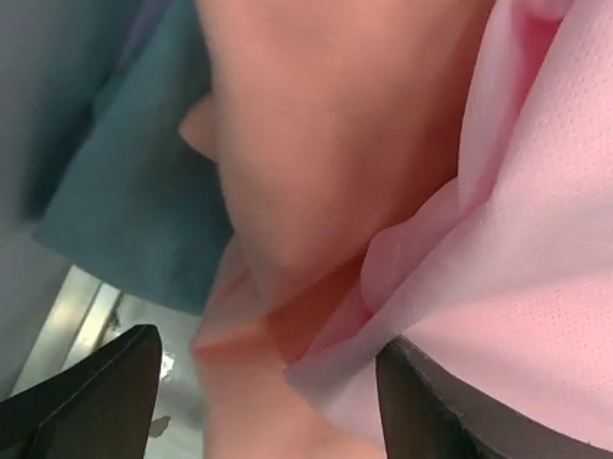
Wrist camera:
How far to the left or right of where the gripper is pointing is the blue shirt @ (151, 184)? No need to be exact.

Left 4 centimeters

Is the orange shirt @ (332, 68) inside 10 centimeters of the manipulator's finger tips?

Yes

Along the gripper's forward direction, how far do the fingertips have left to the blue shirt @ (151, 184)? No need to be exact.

~5 centimeters

